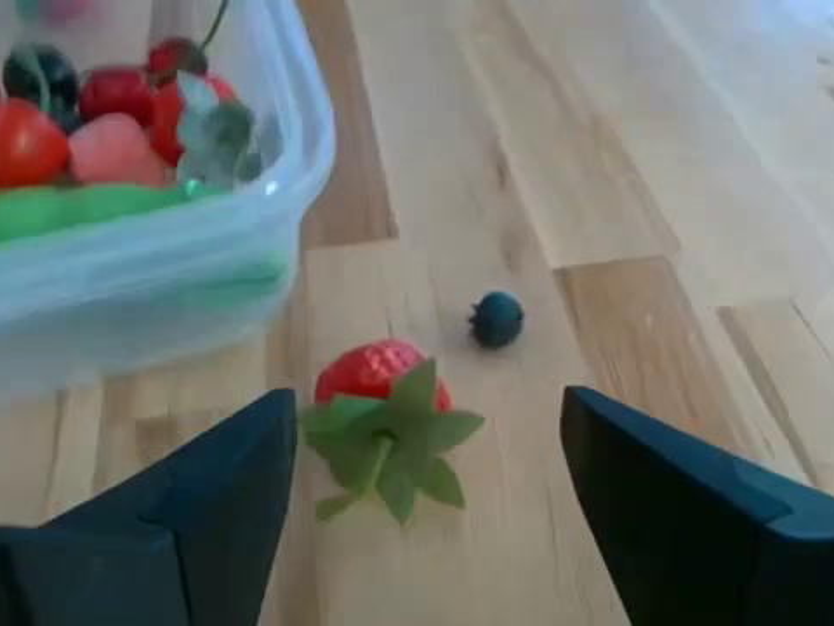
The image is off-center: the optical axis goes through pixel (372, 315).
Query: Using camera axes x right, y forward, z up, what displacement in centimeters would take the gripper's fingertips to the small dark berry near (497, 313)?
Result: (2.1, 4.4, 1.9)
Query: Measured from the gripper fingertips, where does the red cherry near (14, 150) sit? Use centimeters and the camera axes x right, y forward, z up, and give x, y, z.
Result: (-10.7, 3.9, 6.3)
